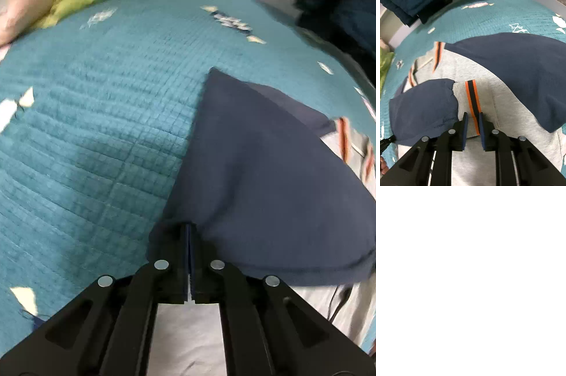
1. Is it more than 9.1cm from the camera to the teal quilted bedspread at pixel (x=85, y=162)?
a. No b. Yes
b.
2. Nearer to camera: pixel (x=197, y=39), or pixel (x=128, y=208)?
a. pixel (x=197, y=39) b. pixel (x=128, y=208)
b.
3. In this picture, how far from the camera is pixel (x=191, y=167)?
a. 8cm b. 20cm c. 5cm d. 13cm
d.
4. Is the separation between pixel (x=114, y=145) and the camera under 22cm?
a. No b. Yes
b.
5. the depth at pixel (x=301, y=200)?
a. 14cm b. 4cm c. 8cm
a.
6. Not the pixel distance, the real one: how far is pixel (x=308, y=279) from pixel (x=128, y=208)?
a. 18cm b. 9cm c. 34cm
a.
